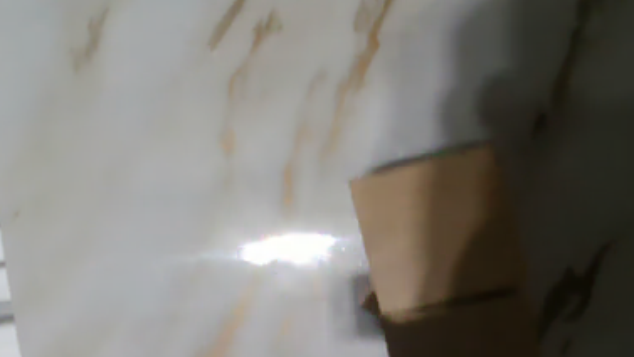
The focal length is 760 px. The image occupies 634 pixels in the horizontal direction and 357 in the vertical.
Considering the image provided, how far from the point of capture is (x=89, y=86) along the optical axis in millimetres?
355

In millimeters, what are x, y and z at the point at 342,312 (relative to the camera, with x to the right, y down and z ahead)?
(12, 61, 345)

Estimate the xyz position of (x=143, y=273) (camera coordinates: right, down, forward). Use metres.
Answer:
(-0.079, 0.044, 0.351)

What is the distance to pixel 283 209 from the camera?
0.348 m

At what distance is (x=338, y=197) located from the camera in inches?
13.65

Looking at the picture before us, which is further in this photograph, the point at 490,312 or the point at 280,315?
the point at 280,315

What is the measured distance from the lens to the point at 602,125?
34.1cm

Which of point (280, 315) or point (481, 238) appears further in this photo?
point (280, 315)

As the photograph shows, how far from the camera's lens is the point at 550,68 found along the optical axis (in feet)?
1.125

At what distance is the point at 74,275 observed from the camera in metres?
0.353

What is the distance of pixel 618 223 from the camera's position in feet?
1.112

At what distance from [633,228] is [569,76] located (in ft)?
0.244

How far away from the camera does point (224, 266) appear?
349 millimetres

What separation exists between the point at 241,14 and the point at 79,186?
107mm

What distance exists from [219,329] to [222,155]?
0.079m

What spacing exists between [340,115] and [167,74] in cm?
8.1

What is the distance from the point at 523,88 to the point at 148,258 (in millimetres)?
187

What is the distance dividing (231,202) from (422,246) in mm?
125

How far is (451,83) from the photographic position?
34.5 cm

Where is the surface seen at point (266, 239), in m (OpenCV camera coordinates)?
(-0.023, 0.028, 0.348)
